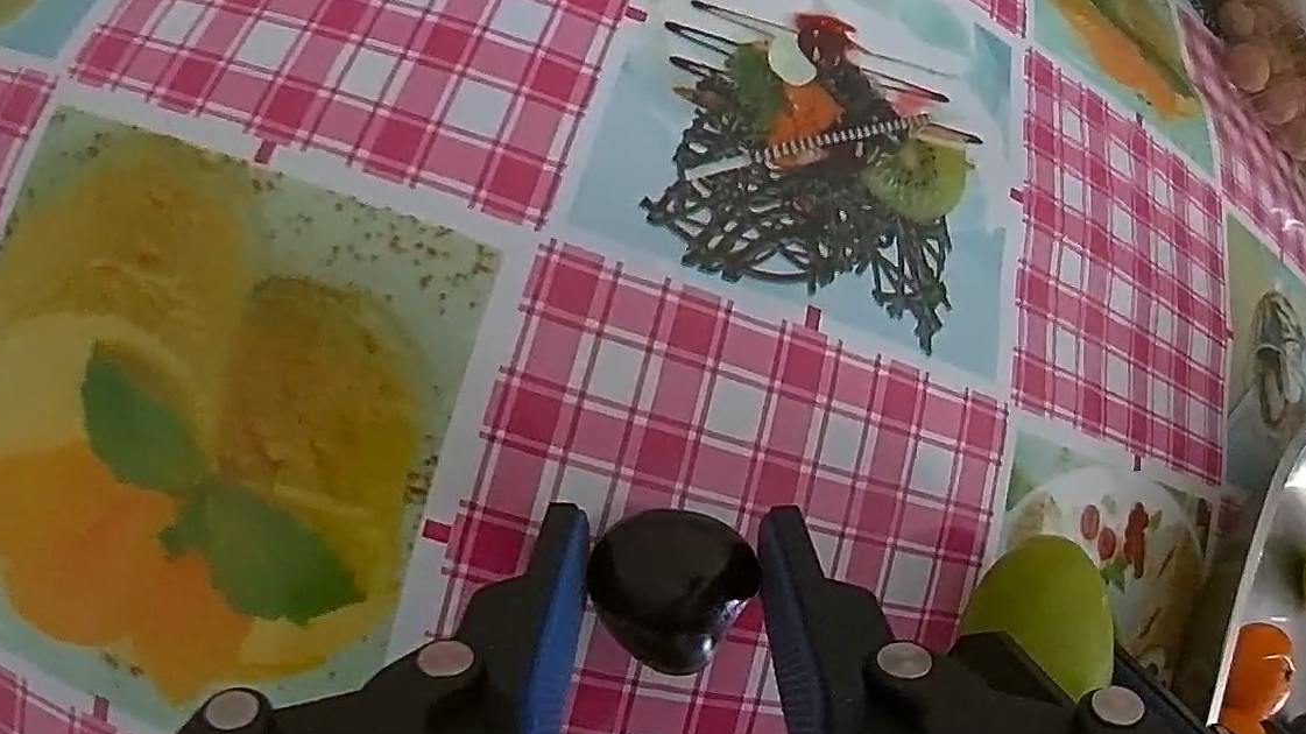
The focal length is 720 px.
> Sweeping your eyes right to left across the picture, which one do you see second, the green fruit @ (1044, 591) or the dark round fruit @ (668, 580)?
the dark round fruit
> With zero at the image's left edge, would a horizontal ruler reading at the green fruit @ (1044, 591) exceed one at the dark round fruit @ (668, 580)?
yes
